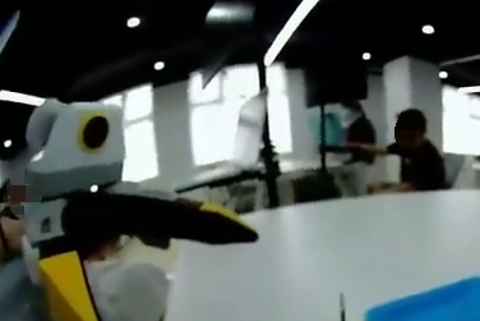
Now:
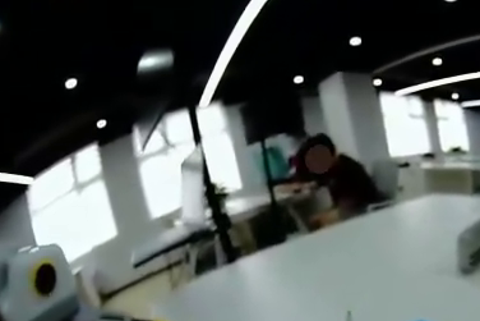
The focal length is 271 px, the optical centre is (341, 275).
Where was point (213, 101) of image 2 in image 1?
[276, 62]
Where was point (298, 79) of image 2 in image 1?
[366, 56]
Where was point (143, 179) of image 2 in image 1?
[193, 126]
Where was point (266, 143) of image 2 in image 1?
[325, 109]
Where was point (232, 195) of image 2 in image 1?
[281, 155]
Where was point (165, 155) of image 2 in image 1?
[219, 105]
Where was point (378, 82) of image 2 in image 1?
[444, 75]
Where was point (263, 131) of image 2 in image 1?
[324, 97]
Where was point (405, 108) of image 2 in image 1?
[466, 106]
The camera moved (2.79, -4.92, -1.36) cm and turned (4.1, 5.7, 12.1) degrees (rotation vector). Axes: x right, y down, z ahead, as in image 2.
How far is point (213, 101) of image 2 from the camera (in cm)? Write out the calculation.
Same point in image 1: (276, 62)
Lens distortion: too large to triangulate
Depth ≈ 319.3 cm
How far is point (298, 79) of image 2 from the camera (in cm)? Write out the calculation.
Same point in image 1: (366, 56)
Lens distortion: too large to triangulate
Depth ≈ 338.6 cm
